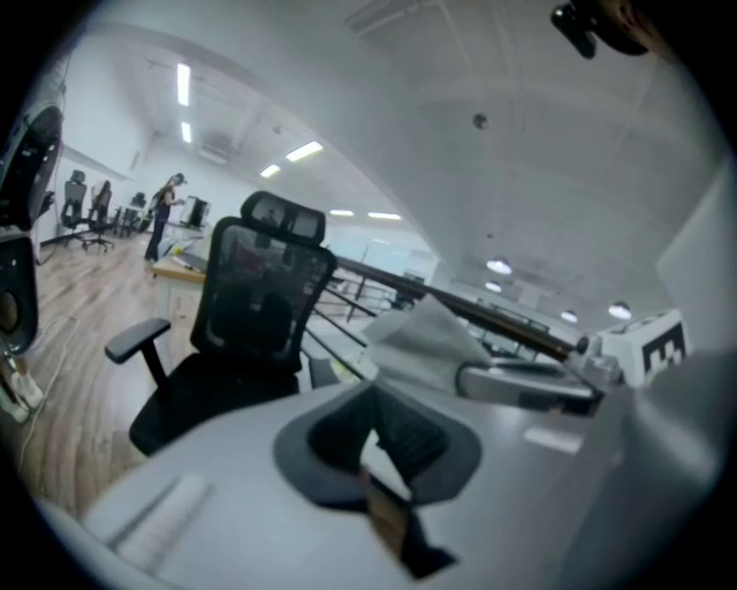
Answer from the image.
Looking at point (437, 270) and point (442, 168), the one further back is point (437, 270).
Comparing how far point (243, 153) and point (438, 143) are from the camera, the farther is point (243, 153).
The estimated depth of point (430, 224) from the camera is 3.26 meters.
The depth of point (312, 326) is 2.06 meters.
The Euclidean distance from point (438, 143) to point (243, 153) measures 4.85 meters.
The z-distance from the camera to point (396, 220) is 5.10 meters.
